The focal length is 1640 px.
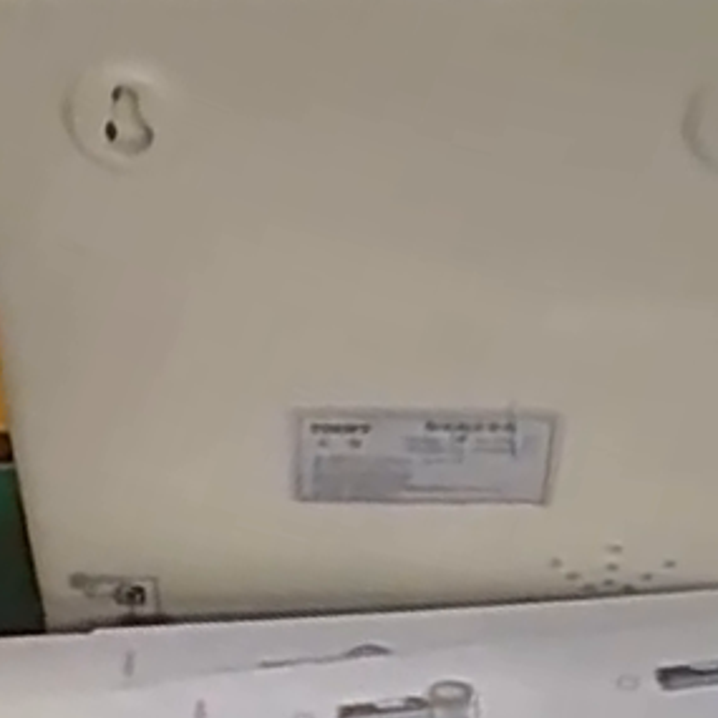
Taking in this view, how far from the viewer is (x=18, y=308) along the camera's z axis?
348 mm

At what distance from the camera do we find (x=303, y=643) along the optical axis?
14.79 inches

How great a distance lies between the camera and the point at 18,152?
317 millimetres

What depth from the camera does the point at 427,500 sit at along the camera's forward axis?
376mm

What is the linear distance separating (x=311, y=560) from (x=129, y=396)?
62mm

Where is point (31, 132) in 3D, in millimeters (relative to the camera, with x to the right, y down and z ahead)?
(-62, -43, 313)

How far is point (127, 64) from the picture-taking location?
0.299m

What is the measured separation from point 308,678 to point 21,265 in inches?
4.33

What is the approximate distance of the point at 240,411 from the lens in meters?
0.363

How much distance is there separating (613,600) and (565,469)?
0.138 feet

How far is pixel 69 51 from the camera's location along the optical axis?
29.9 cm

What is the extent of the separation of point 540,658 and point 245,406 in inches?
3.41

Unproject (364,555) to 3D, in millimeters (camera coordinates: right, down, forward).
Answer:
(1, 46, 386)

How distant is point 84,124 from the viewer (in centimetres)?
31.1

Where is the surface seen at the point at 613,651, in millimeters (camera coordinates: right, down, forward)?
(57, 65, 367)

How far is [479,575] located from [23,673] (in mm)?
110

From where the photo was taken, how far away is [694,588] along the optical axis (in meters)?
0.392

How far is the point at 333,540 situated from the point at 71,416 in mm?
68

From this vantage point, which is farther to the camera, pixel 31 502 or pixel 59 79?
pixel 31 502
